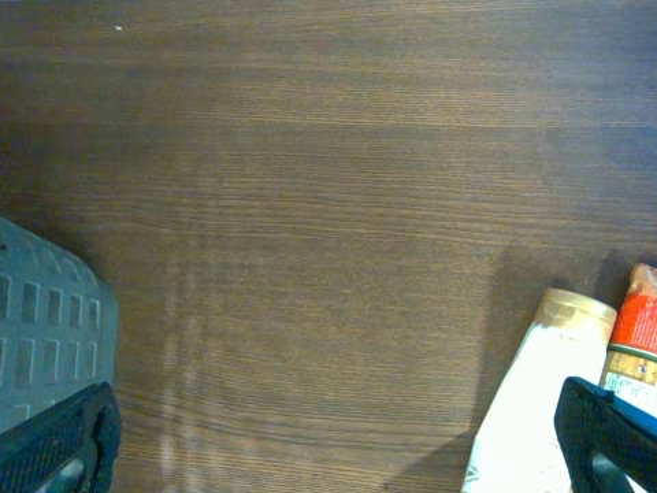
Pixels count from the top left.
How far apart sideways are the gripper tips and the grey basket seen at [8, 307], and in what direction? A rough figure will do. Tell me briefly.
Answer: Approximately 18 cm to the left.
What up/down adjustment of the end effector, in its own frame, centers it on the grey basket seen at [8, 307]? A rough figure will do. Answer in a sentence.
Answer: Move 6 cm down.
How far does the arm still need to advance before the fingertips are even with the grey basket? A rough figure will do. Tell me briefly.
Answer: 13 cm forward.
